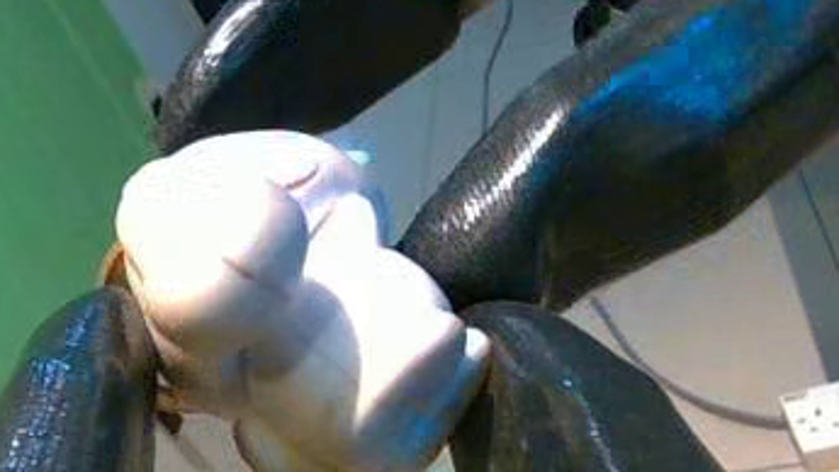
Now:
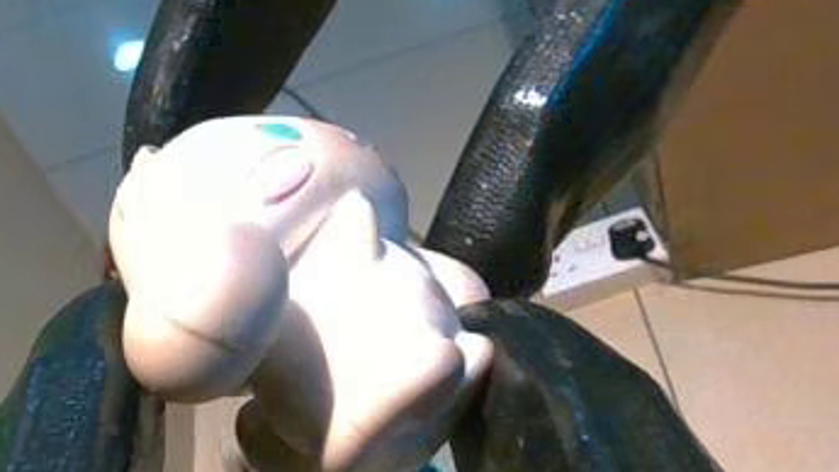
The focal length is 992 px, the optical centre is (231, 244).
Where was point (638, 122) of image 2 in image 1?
on the gripper
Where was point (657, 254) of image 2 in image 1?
out of view
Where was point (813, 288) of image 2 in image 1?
out of view
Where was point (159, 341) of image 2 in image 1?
moved
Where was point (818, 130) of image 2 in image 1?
out of view
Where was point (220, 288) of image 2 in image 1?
moved
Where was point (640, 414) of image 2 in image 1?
on the gripper
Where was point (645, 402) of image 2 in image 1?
on the gripper
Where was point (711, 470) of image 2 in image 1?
on the gripper
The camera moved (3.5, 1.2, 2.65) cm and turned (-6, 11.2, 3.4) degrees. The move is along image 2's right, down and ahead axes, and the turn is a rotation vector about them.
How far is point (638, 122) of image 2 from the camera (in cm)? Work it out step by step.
Same point in image 1: it moves with the camera, so can't triangulate
Depth by eye: about 11.8 cm
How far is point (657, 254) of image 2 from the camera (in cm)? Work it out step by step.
Same point in image 1: out of view, so can't triangulate
Depth by eye: about 95.3 cm
